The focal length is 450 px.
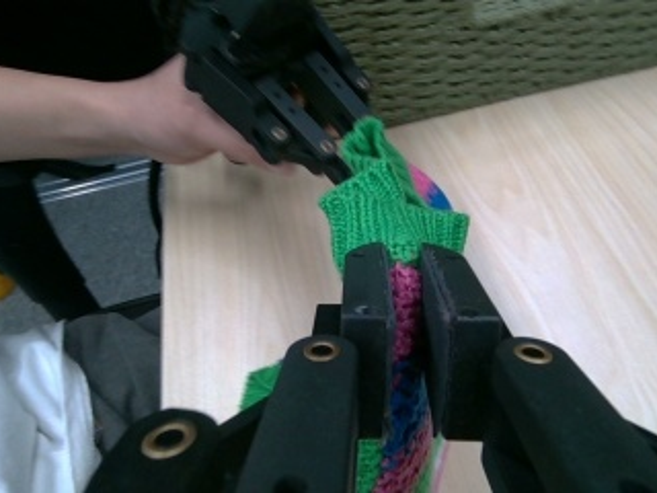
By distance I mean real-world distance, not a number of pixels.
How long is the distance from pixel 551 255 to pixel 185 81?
0.235m

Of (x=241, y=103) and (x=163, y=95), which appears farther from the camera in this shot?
(x=163, y=95)

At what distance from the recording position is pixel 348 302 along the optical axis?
0.079 m

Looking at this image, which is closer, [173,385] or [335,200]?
[335,200]

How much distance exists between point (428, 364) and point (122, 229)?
4.100 feet

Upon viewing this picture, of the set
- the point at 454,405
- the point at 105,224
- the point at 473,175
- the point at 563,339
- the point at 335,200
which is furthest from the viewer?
the point at 105,224

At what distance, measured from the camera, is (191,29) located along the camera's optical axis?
0.688 feet

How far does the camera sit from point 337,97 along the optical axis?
0.754 ft

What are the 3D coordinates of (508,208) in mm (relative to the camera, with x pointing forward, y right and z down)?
(301, 125, -26)

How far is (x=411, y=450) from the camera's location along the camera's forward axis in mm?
92

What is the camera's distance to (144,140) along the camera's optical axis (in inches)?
11.15

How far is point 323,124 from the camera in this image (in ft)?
0.820

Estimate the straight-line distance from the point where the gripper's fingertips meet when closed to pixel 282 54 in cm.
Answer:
15.6

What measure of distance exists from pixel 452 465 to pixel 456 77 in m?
0.269

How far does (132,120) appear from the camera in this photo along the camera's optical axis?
0.278 meters

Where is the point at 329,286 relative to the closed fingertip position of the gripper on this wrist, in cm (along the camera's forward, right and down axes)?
(18.0, -1.5, 2.0)

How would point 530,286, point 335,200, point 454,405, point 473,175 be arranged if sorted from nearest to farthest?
1. point 454,405
2. point 335,200
3. point 530,286
4. point 473,175

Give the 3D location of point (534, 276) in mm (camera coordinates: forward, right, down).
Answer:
(270, 129, 19)

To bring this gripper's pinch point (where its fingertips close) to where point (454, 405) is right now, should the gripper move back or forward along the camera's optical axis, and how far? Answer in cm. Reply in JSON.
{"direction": "back", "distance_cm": 3.7}

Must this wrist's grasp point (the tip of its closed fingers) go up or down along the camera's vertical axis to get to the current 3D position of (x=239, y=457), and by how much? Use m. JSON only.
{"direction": "down", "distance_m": 0.023}

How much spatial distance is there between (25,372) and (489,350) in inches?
16.07

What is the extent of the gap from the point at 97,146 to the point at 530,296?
29.3 centimetres

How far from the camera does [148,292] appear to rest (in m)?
1.083

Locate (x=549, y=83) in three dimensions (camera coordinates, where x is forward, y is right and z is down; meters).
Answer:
(0.352, 0.180, -0.133)

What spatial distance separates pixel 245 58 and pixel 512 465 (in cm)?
20.3

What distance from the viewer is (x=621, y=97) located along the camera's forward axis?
0.340 metres

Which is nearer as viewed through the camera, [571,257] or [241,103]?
[241,103]
